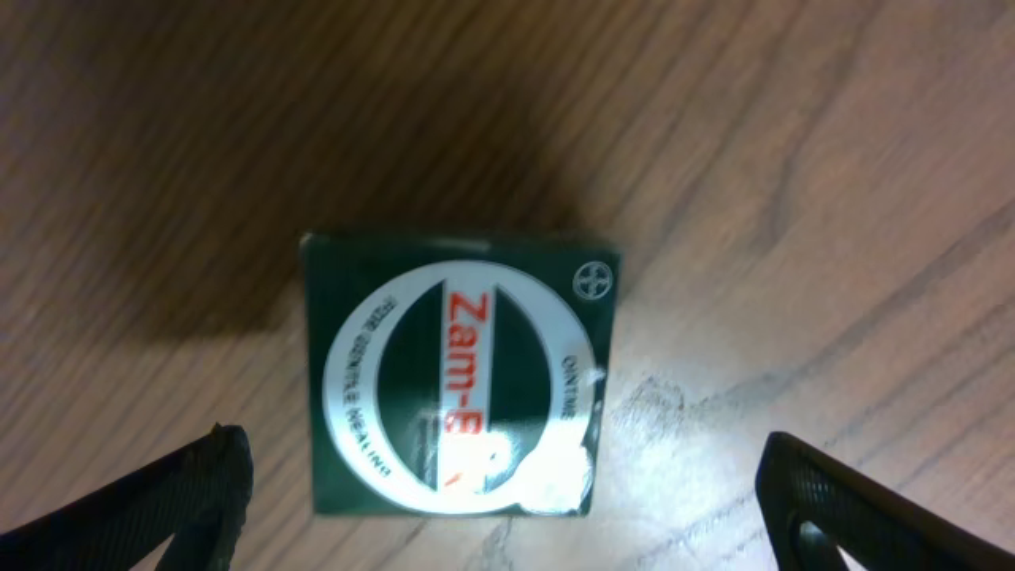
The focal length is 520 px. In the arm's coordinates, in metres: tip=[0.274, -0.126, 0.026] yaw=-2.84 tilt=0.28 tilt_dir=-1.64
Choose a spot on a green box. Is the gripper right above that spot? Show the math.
Green box: pixel (460, 325)
Where the gripper would land: (495, 437)
Offset right in the image ≈ -0.007 m
Offset up in the image ≈ 0.024 m
Image right, in the arm's axes = (cos(yaw), sin(yaw)) = (cos(-2.84), sin(-2.84)) = (-0.955, -0.297)
Image up, in the arm's axes = (-sin(yaw), cos(yaw)) = (0.297, -0.955)
Move = offset right × image right + offset up × image up = -0.007 × (-0.955, -0.297) + 0.024 × (0.297, -0.955) = (0.014, -0.021) m
Target = tip + move = (0.274, -0.126) + (0.014, -0.021) = (0.288, -0.147) m
Length of the move = √(0.014² + (-0.021)²) = 0.025 m
Lined up (within 0.02 m)? 0.025 ≥ 0.02, so no
